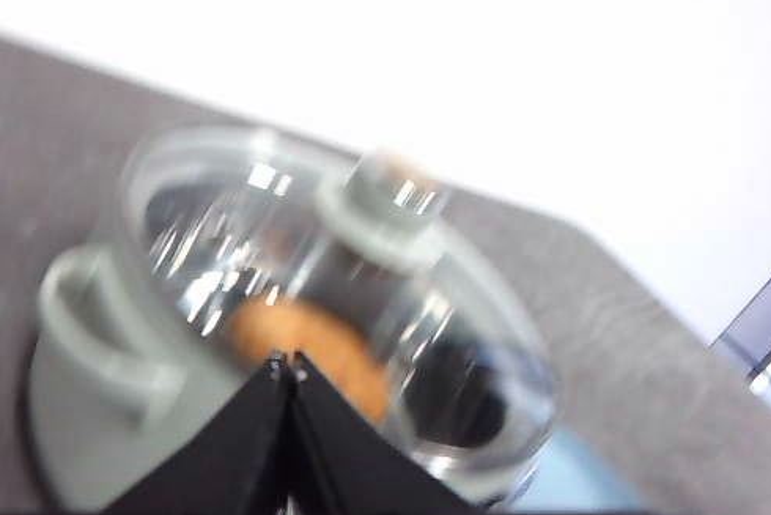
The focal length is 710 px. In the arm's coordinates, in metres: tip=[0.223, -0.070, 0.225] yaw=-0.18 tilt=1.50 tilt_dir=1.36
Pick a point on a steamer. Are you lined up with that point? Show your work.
Steamer: at (110, 396)
Where the gripper would land if it went straight down: below the image
Gap right in the image ≈ -0.020 m
Gap up in the image ≈ 0.119 m
Image right, in the arm's axes = (cos(yaw), sin(yaw)) = (cos(-0.18), sin(-0.18)) = (0.984, -0.179)
Image up, in the arm's axes = (-sin(yaw), cos(yaw)) = (0.179, 0.984)
Move = gap right * image right + gap up * image up = -0.020 * (0.984, -0.179) + 0.119 * (0.179, 0.984) = (0.002, 0.121) m
New position = tip + move = (0.223, -0.070) + (0.002, 0.121) = (0.225, 0.051) m
Length of the move = sqrt(0.002^2 + 0.121^2) = 0.121 m
Lined up (within 0.02 m)? 0.121 >= 0.02, so no
